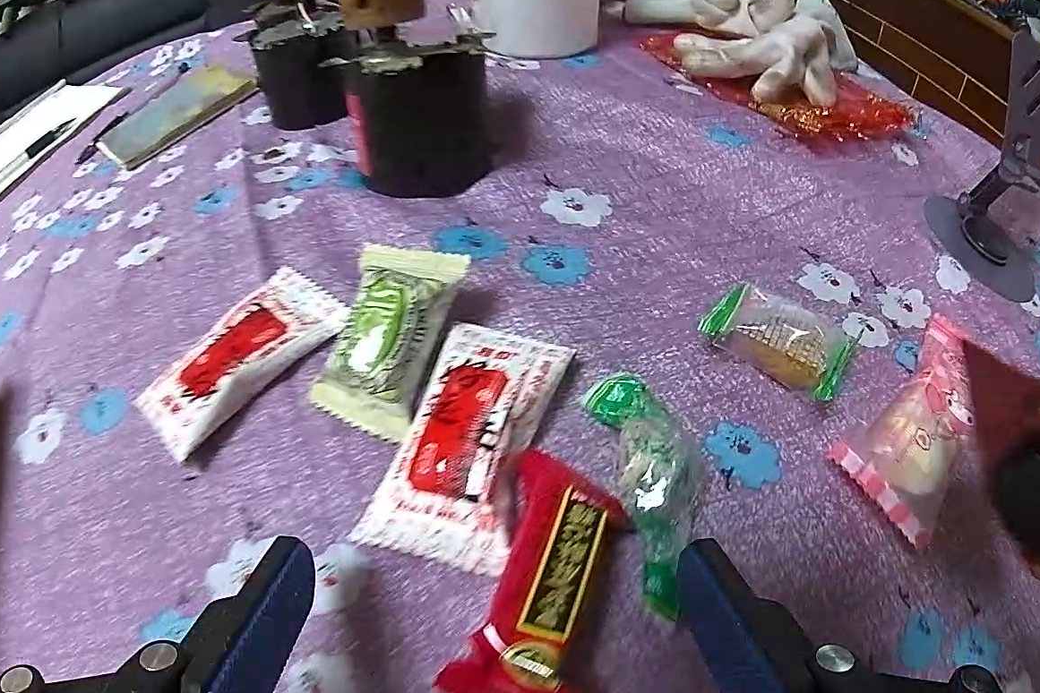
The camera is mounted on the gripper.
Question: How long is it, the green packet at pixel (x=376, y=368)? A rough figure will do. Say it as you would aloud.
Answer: Six centimetres

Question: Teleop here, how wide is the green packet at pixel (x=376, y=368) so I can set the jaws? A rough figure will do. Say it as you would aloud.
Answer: Three centimetres

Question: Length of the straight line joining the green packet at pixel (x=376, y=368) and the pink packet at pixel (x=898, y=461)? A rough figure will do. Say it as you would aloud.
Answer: Fifteen centimetres

